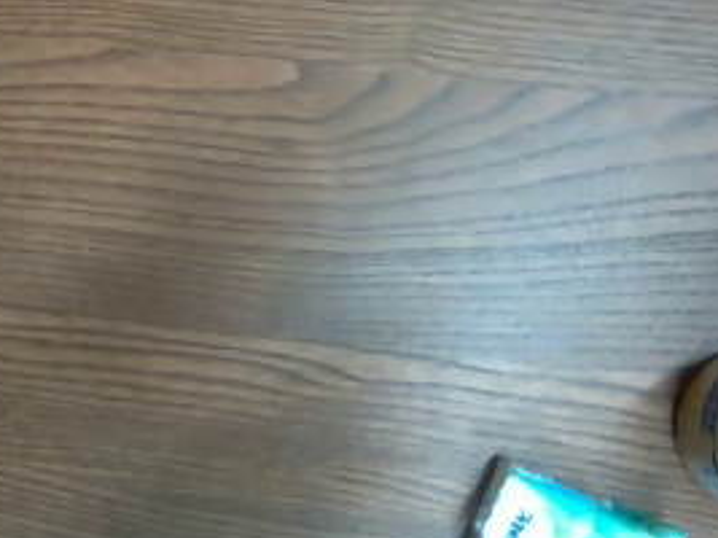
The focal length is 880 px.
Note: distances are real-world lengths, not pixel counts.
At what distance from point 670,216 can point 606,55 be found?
0.075 m

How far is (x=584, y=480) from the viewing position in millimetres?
381

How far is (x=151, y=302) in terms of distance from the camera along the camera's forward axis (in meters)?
0.380

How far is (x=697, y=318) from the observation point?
15.21 inches

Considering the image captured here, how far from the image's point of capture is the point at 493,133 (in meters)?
0.388

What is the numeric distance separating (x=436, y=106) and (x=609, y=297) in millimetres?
110

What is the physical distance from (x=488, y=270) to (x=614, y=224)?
5.7cm

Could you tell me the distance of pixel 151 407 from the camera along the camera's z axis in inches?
14.86

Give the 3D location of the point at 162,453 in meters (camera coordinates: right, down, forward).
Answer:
(-0.087, 0.081, 0.377)

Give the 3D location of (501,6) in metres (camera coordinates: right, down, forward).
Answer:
(0.061, -0.114, 0.391)

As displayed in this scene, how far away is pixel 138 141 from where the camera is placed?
38.3 centimetres

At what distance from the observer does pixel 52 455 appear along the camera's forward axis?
37.5 centimetres

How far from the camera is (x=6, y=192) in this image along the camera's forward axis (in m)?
0.380

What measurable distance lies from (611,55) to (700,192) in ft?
0.229

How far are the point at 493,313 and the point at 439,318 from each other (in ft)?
0.075

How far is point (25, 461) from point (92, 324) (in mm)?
69

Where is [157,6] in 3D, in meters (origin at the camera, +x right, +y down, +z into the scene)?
(-0.091, -0.118, 0.387)

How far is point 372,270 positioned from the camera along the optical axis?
383 mm
